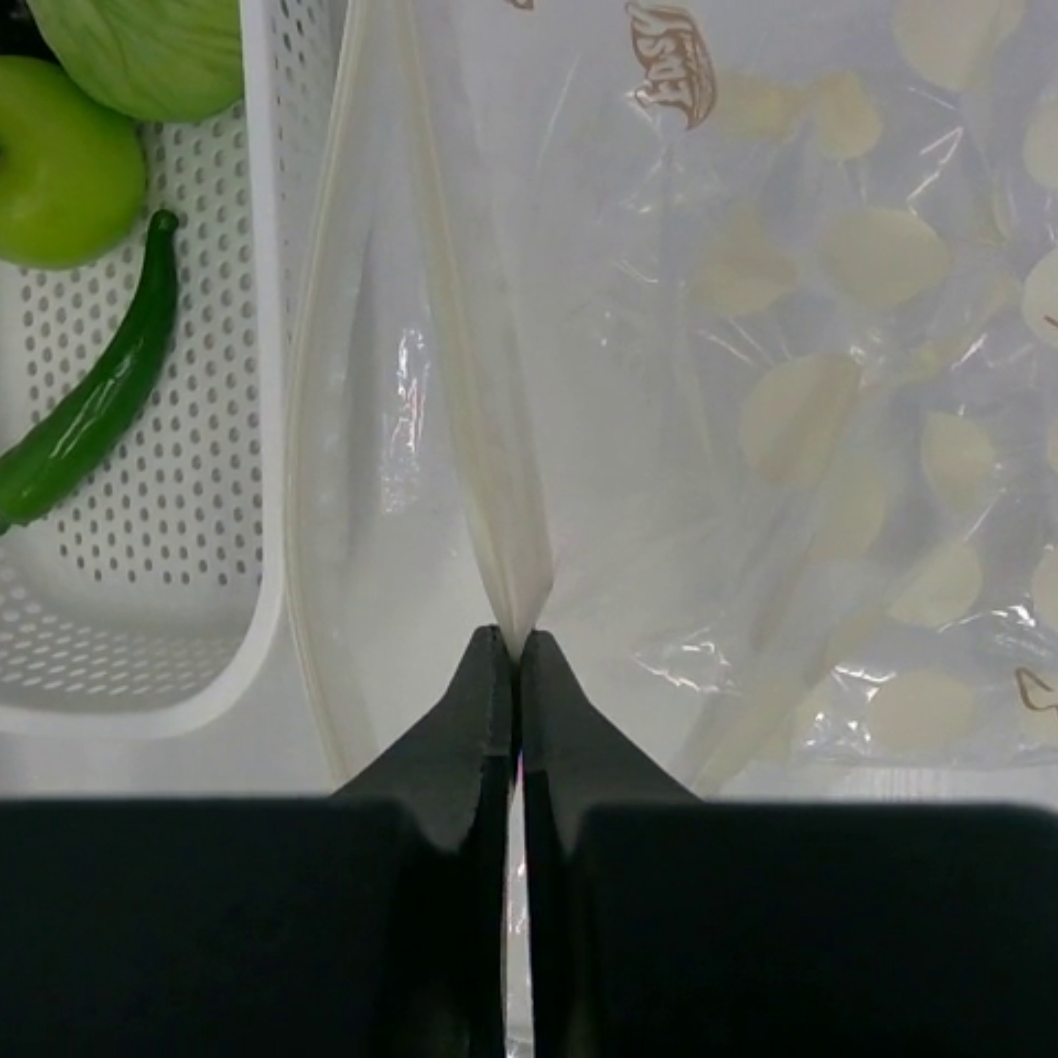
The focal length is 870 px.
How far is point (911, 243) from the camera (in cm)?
29.3
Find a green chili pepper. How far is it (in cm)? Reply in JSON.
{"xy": [36, 474], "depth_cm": 38.8}
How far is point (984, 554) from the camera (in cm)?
29.2
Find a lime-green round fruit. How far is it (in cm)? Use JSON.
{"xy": [60, 197], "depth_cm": 33.3}
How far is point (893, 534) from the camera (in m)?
0.300
